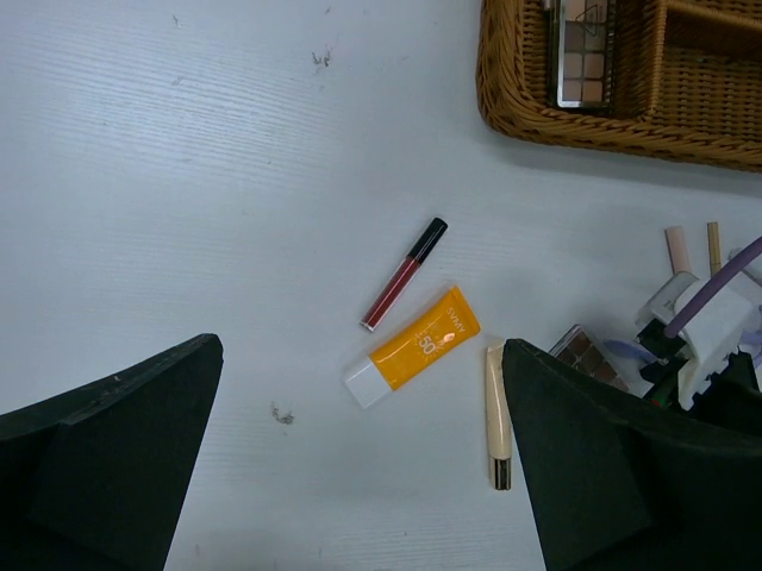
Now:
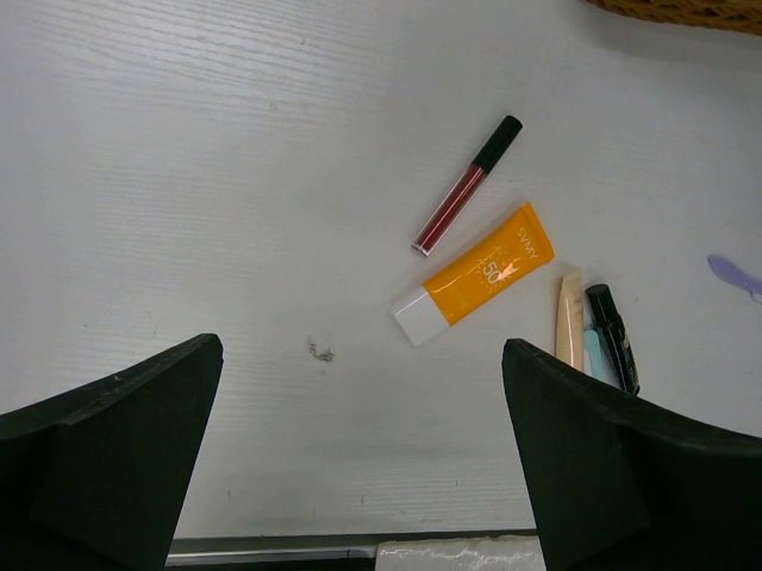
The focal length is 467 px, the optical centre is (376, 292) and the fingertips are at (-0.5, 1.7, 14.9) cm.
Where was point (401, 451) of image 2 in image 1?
[355, 504]
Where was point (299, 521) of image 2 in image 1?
out of view
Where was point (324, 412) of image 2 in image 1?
[285, 469]
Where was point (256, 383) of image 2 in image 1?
[225, 444]
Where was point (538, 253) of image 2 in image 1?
[466, 328]
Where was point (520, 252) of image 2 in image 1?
[450, 327]
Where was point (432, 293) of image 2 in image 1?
[377, 363]
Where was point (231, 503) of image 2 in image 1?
[199, 558]
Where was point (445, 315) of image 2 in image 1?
[388, 381]
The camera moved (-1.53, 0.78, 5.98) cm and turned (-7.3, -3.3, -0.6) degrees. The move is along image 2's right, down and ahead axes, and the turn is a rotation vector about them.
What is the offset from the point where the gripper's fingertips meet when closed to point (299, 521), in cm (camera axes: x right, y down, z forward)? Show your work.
Same point in image 1: out of view, so can't triangulate
Depth ~ 33.3 cm
Right of the camera ~ -5.5 cm
Down from the camera ~ 16.5 cm
From the fingertips = (right, down, depth) - fingertips = (-5.5, 16.5, 33.3) - (-0.5, 1.7, 14.9) = (-5.0, 14.8, 18.4) cm
Between the fingers? no
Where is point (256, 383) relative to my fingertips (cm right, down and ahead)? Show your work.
Same point in image 1: (225, 444)
Lens distortion: small
Without the rotation = (225, 444) rotated by (7.3, 3.3, 0.6) degrees = (257, 377)
Shift in y = 377 - 383 = -6 px, too small to triangulate
Depth ~ 30.7 cm
Right of the camera = (x - centre x) * depth / focal length = (256 - 376) * 30.7 / 467 = -7.9 cm
Down from the camera = (y - centre y) * depth / focal length = (383 - 292) * 30.7 / 467 = 6.0 cm
From the fingertips = (right, down, depth) - fingertips = (-7.9, 6.0, 30.7) - (-0.5, 1.7, 14.9) = (-7.4, 4.3, 15.8) cm
Between the fingers? no
